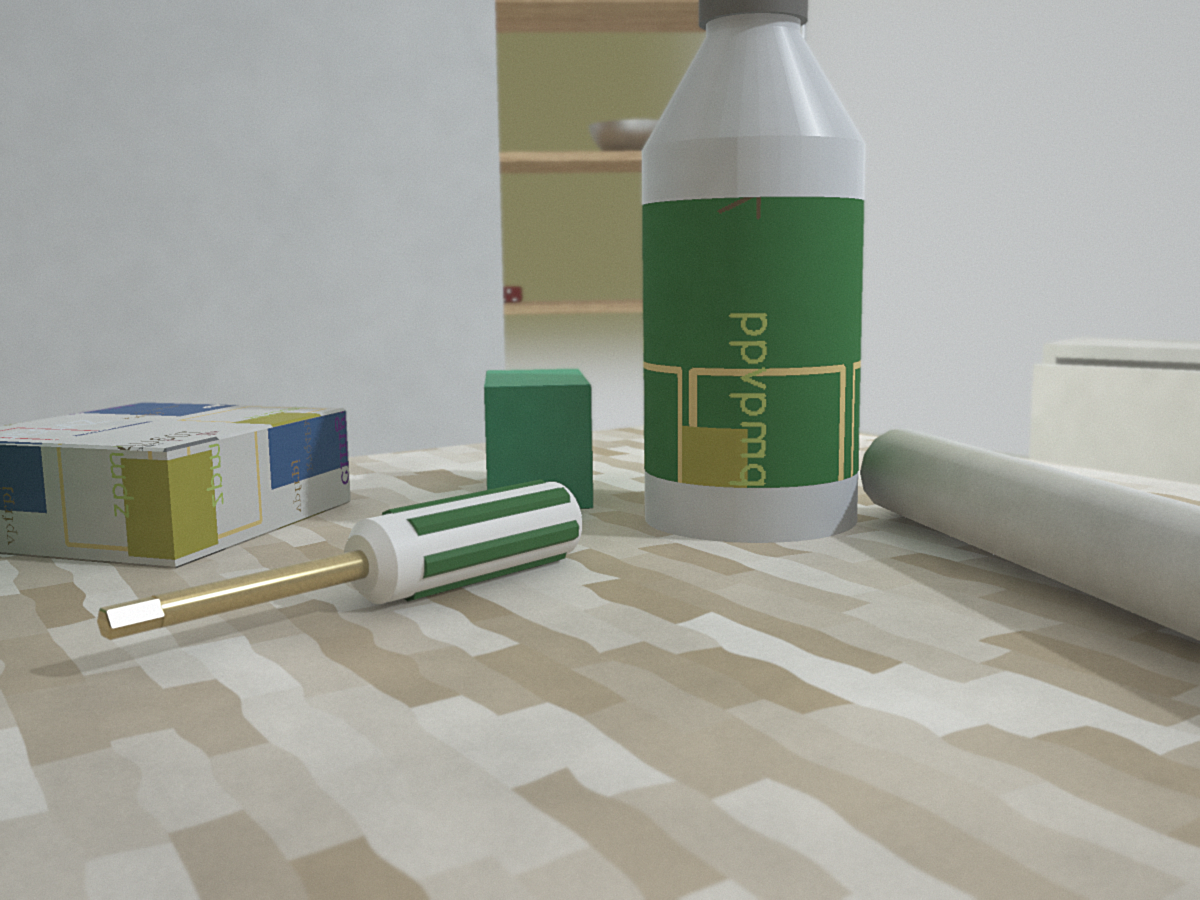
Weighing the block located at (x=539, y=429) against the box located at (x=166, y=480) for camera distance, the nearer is the box.
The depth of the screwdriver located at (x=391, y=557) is 24 centimeters.
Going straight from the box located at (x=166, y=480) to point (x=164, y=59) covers 45 centimeters.
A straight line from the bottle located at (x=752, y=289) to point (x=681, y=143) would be 4 centimeters long.
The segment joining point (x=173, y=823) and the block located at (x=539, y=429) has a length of 20 centimeters.
